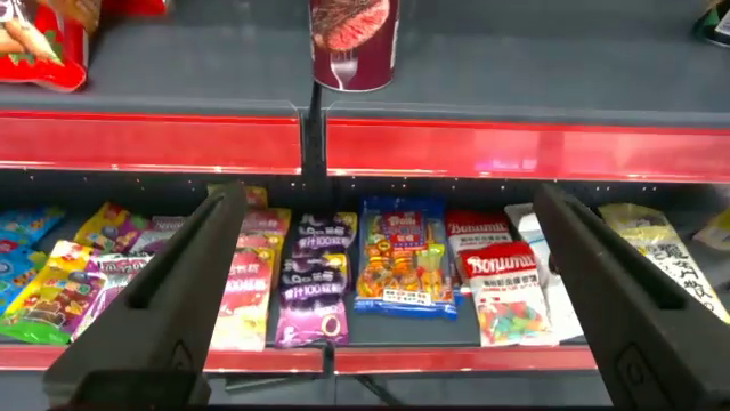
(1) Work out how far the spot at (715, 273) is from the spot at (407, 225).
A) 580mm
B) 371mm
Solution: A)
(2) What's the as-the-crow-flies distance from the spot at (710, 142) to the spot at (473, 289)?
A) 659mm
B) 392mm
C) 139mm
D) 234mm
Solution: B)
(3) Tell me the distance between the spot at (545, 29) and the spot at (316, 164).
A) 286mm
B) 91mm
C) 51mm
D) 161mm
Solution: A)
(4) Which sits in front relative to the camera, the spot at (97, 264) or the spot at (316, 164)?
A) the spot at (316, 164)
B) the spot at (97, 264)
Solution: A)
(5) depth of the spot at (473, 289)
A) 611mm
B) 1345mm
C) 906mm
D) 1996mm
Solution: A)
(6) Which is the closer of the two, the spot at (407, 225) or the spot at (545, 29)?
A) the spot at (407, 225)
B) the spot at (545, 29)
Solution: B)
(7) What's the distance from my viewpoint to the spot at (710, 142)?
A) 266mm
B) 142mm
Solution: A)
